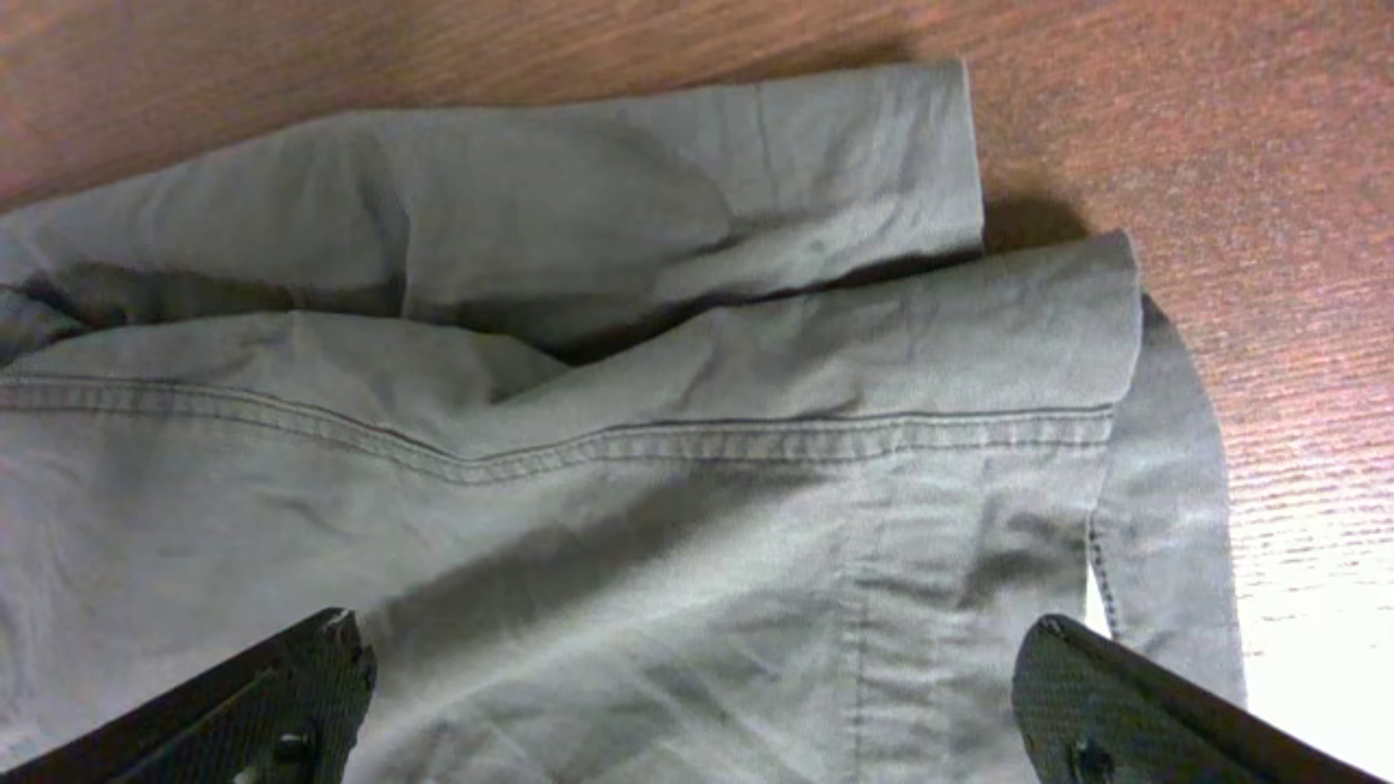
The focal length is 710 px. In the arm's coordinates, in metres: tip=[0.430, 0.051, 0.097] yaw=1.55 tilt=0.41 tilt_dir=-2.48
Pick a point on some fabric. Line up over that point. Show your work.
Fabric: at (652, 436)
Where the gripper would land: (774, 502)
Gap right in the picture ≈ -0.031 m
Gap up in the picture ≈ 0.014 m
Picture right, in the arm's axes = (cos(yaw), sin(yaw)) = (cos(1.55), sin(1.55)) = (0.021, 1.000)
Picture up, in the arm's axes = (-sin(yaw), cos(yaw)) = (-1.000, 0.021)
Move = gap right × picture right + gap up × picture up = -0.031 × (0.021, 1.000) + 0.014 × (-1.000, 0.021) = (-0.015, -0.031) m
Target = tip + move = (0.430, 0.051) + (-0.015, -0.031) = (0.415, 0.020) m
Distance to move = √((-0.015)² + (-0.031)²) = 0.034 m
Lined up to begin with (within 0.02 m)? 0.034 ≥ 0.02, so no
